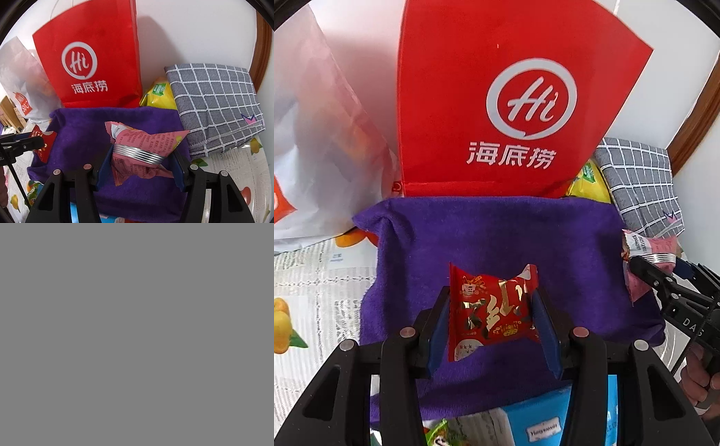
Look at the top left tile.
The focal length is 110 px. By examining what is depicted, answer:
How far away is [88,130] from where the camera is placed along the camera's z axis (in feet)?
0.815

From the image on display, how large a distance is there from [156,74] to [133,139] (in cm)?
25.7

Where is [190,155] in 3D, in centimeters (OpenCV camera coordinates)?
(9.6, 7.9, 16.8)

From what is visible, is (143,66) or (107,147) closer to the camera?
(107,147)

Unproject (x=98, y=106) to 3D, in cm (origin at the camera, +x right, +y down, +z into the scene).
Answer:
(-9.5, -1.4, 26.1)

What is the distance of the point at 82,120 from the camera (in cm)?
26.5

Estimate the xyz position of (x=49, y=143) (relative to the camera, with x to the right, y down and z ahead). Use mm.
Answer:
(-142, 50, 130)

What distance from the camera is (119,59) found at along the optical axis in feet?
0.586

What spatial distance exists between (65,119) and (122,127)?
242mm

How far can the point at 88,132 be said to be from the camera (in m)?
0.244

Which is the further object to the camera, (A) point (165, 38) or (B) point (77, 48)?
(A) point (165, 38)

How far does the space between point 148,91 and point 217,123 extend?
0.174 m

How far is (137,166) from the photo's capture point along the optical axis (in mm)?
85

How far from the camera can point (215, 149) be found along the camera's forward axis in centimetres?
15.5

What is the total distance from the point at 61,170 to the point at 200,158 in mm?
220

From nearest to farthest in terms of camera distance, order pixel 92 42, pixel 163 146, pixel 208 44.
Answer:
pixel 163 146 → pixel 92 42 → pixel 208 44

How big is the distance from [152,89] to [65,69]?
0.681 feet

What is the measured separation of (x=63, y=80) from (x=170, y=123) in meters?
0.261

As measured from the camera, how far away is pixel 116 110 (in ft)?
0.801

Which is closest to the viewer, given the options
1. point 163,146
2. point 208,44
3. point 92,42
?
point 163,146

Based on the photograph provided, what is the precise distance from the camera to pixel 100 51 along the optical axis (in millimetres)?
165

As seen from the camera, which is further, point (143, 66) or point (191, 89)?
point (143, 66)

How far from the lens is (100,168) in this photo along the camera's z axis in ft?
0.235
